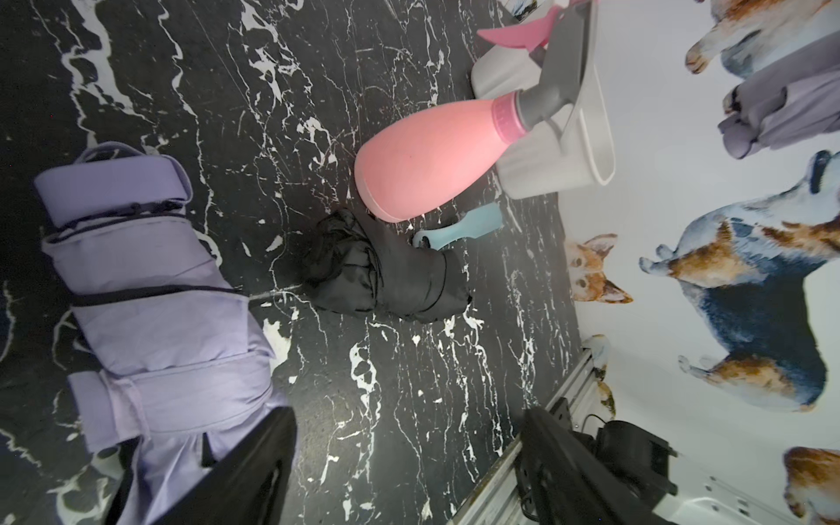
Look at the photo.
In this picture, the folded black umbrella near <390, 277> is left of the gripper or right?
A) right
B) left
B
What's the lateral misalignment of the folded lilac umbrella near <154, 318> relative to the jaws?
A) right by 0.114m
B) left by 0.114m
B
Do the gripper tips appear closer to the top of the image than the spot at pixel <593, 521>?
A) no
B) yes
B
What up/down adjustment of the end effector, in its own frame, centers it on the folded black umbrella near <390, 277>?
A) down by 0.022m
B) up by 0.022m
A
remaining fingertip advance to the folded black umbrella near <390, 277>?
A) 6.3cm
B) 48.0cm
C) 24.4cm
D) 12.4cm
D
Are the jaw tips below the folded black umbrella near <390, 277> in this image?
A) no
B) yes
B
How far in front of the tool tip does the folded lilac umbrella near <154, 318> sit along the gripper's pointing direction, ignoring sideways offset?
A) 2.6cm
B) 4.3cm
B
